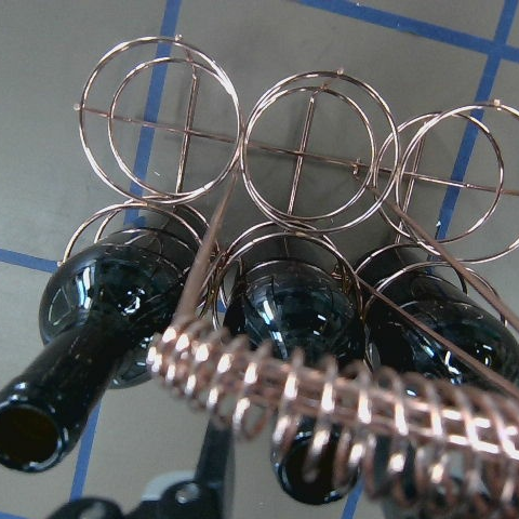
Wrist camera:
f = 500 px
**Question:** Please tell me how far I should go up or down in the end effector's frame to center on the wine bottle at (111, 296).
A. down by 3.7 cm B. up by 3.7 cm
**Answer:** B

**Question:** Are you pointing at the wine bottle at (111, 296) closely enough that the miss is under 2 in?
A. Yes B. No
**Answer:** B

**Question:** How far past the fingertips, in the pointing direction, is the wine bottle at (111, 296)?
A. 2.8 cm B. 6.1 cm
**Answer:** B

